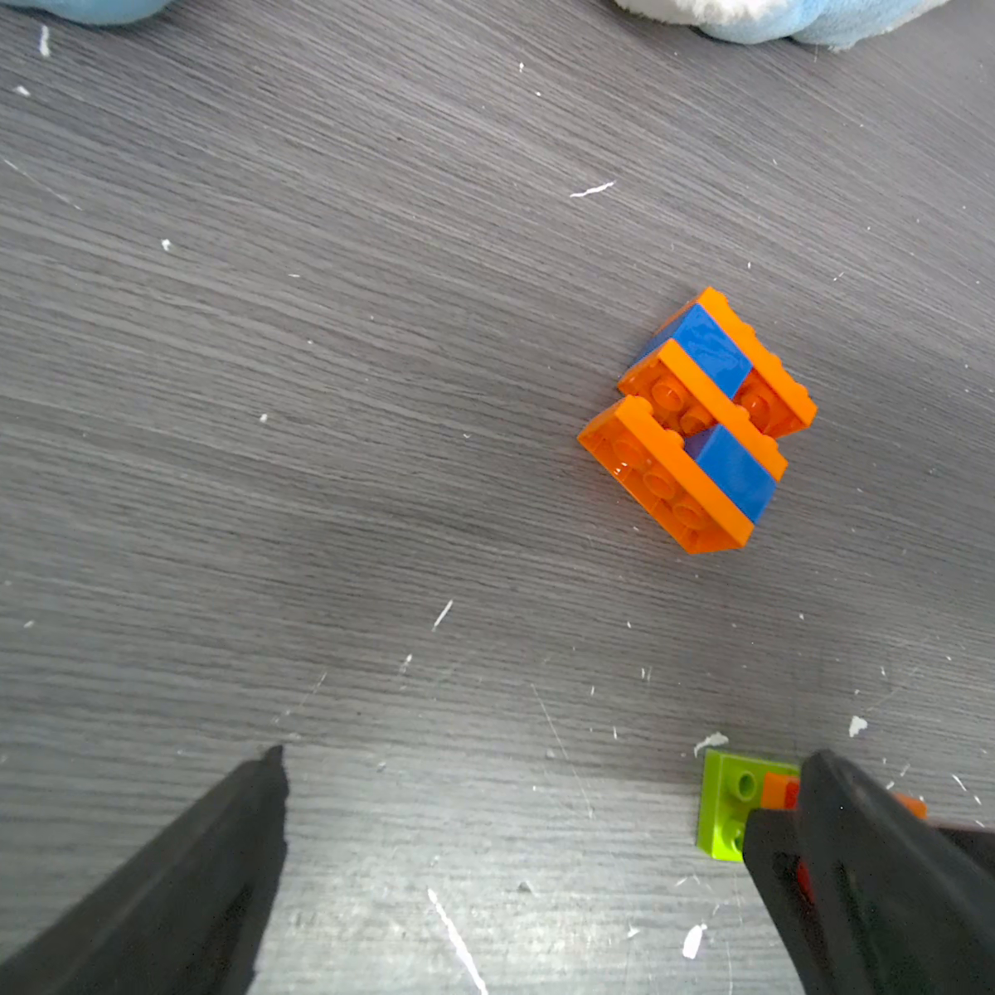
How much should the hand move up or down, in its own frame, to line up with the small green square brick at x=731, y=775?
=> Down by 0.088 metres
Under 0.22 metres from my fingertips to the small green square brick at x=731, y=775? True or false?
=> True
